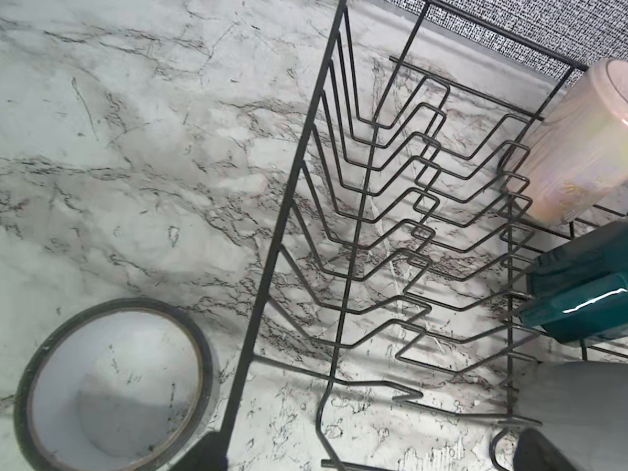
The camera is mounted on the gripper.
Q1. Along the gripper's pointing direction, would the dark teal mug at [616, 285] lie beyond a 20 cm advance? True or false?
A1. false

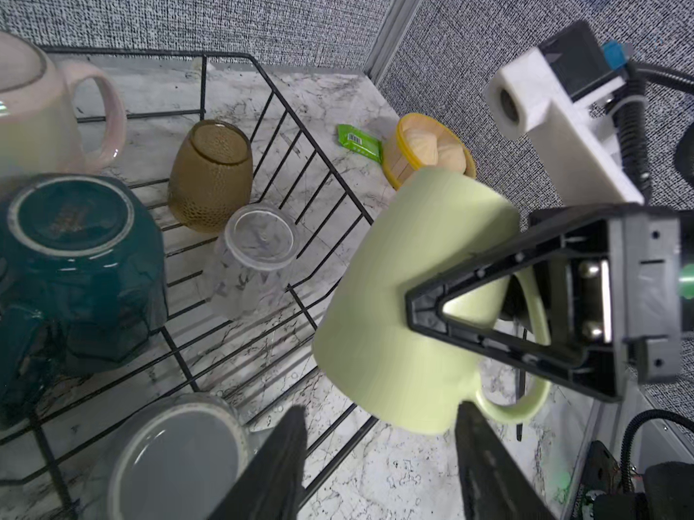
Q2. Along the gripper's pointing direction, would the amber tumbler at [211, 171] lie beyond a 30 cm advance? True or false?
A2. false

